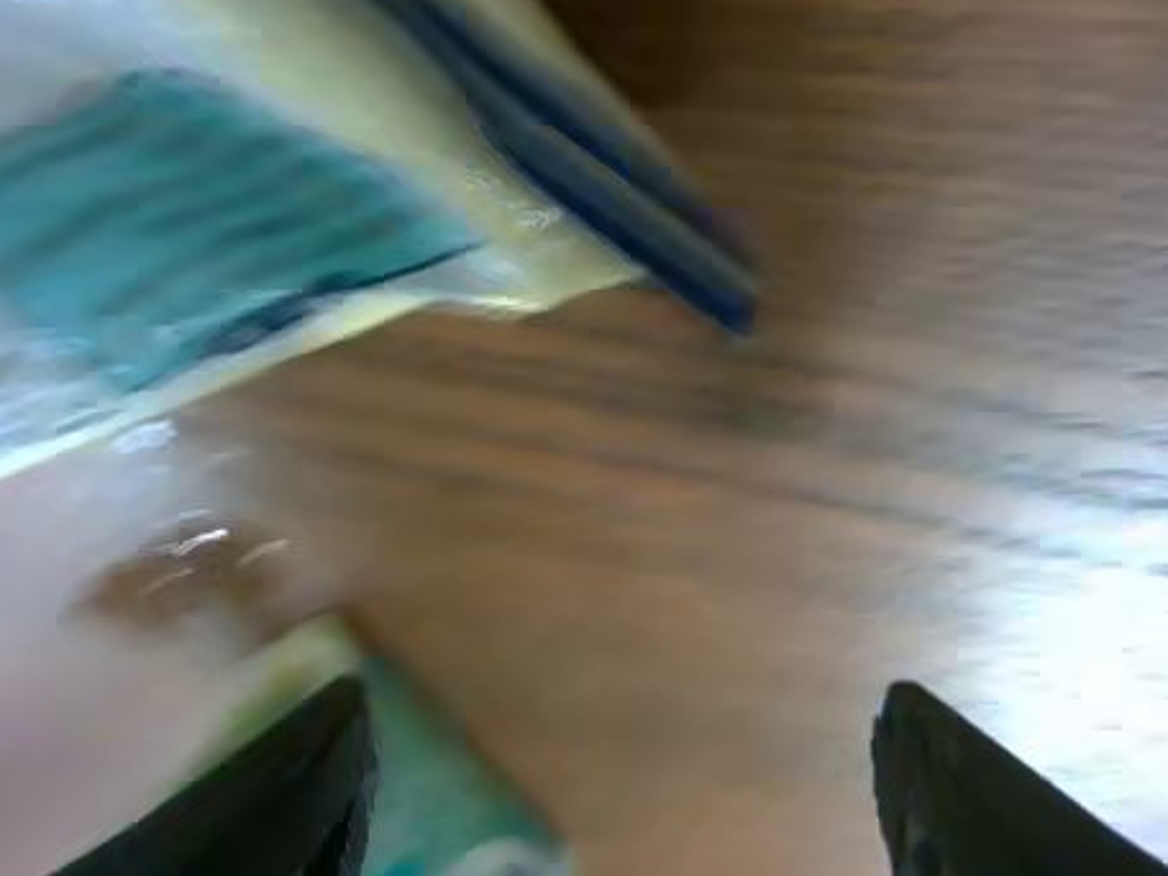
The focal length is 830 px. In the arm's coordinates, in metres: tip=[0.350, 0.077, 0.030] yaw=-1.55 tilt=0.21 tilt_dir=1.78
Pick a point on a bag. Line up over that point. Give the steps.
Bag: pixel (144, 244)
Going straight down, the gripper lands at: (676, 529)
Offset right in the image: about -0.056 m
Offset up in the image: about 0.049 m
Image right, in the arm's axes = (cos(yaw), sin(yaw)) = (cos(-1.55), sin(-1.55)) = (0.021, -1.000)
Image up, in the arm's axes = (-sin(yaw), cos(yaw)) = (1.000, 0.021)
Move = offset right * image right + offset up * image up = -0.056 * (0.021, -1.000) + 0.049 * (1.000, 0.021) = (0.048, 0.057) m
Goal = tip + move = (0.350, 0.077) + (0.048, 0.057) = (0.398, 0.134) m
Length of the move = sqrt(0.048^2 + 0.057^2) = 0.075 m
Lined up before moving (within 0.02 m)? 0.075 >= 0.02, so no
